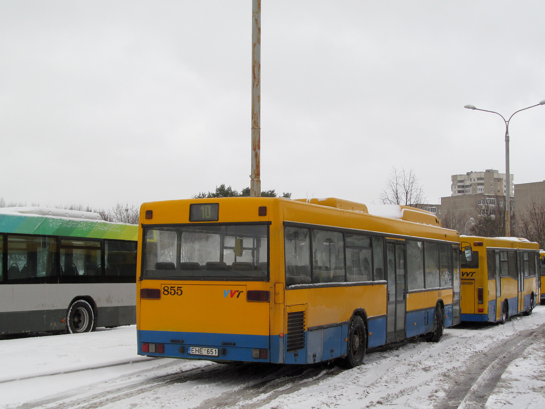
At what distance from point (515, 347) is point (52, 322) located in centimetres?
1043

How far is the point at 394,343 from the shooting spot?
14171 mm

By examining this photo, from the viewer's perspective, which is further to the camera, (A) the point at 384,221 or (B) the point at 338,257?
(A) the point at 384,221

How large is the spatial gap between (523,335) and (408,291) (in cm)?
535

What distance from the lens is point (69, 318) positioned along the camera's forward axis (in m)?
14.3

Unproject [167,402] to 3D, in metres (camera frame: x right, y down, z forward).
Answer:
(-1.29, 2.42, 7.42)

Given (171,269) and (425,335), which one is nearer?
(171,269)

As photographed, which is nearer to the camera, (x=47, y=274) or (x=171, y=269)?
(x=171, y=269)

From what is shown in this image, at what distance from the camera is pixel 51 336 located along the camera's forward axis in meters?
13.6

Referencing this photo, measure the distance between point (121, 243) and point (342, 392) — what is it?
9.56m

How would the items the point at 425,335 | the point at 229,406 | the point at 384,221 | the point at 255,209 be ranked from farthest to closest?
the point at 425,335, the point at 384,221, the point at 255,209, the point at 229,406

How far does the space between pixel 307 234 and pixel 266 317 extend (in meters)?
1.51

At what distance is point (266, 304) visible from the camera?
27.1 ft

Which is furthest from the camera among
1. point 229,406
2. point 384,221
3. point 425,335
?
point 425,335

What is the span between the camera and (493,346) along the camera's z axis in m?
13.5

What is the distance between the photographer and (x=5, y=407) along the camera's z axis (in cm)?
715

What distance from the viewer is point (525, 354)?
12232 mm

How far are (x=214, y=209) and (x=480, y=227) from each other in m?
53.5

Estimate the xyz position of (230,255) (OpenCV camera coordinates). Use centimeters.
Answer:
(-59, 73, 858)

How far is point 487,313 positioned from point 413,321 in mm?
5529

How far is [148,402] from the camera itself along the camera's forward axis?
7.39 m

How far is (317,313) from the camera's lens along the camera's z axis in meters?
9.14

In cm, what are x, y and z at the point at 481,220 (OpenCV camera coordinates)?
(2017, 156, 5797)
